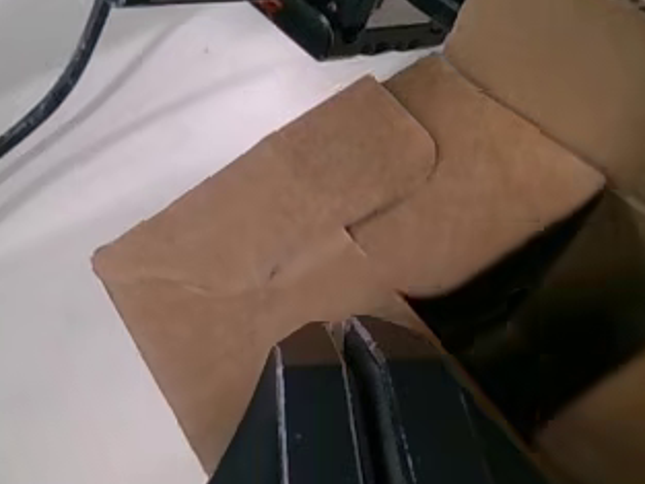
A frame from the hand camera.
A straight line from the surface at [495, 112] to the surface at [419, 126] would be 0.4 in long.
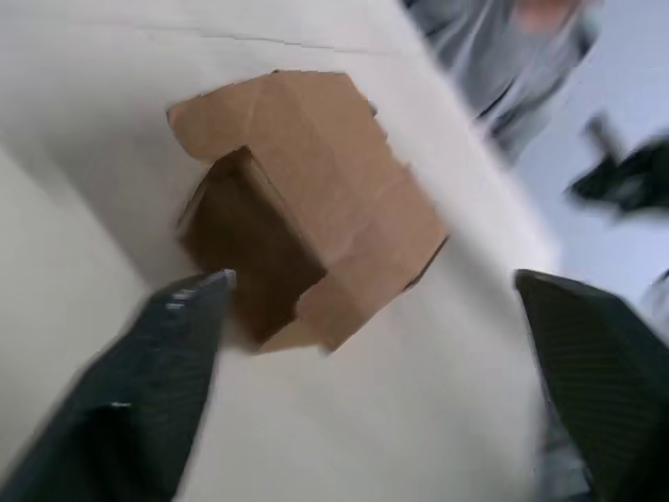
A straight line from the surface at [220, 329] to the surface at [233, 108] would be 3.1 in long.
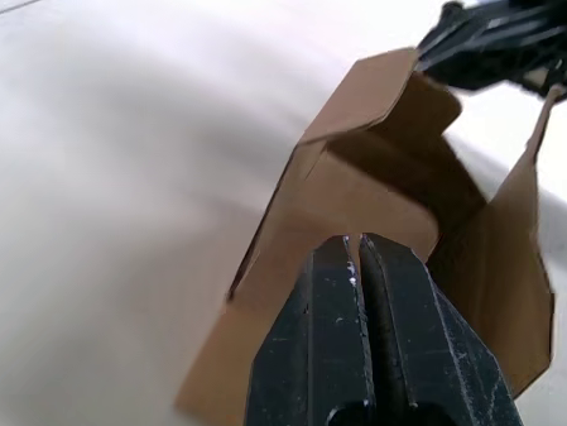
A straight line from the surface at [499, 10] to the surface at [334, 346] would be 6.7 in long.
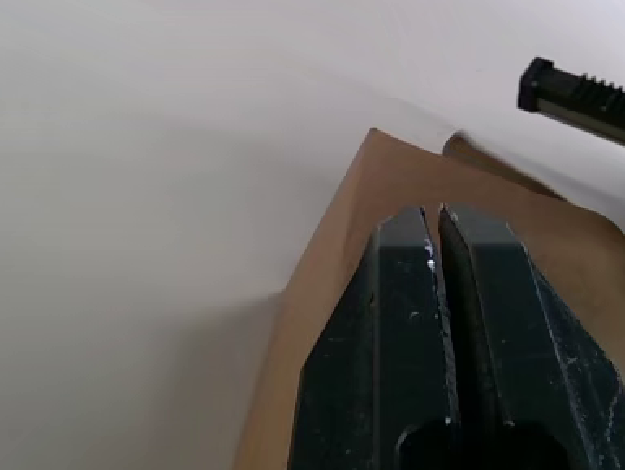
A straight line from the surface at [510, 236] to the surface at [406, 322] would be 0.7 in long.
